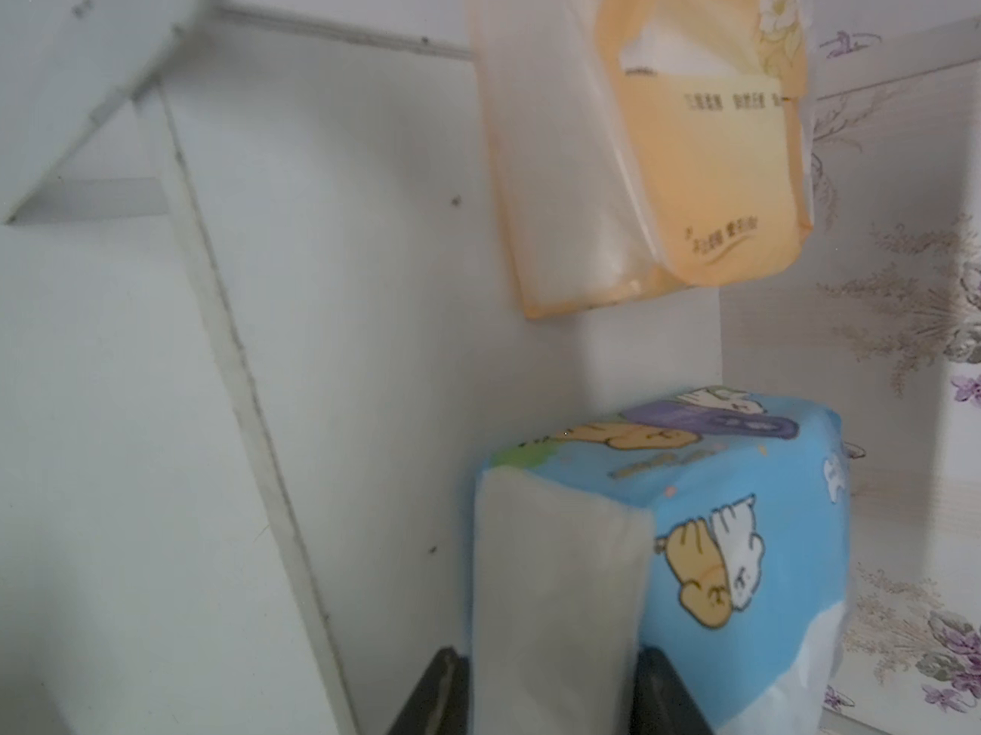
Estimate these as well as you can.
### A vertical line starts at the photo's centre and slides sideways. To reach a side edge without ever crossing the light blue pack near [737, 518], which way should it slide, right or left?
left

### Which answer, right or left, is the true side of the gripper where the light blue pack near [737, 518] sits in the camera view?
right

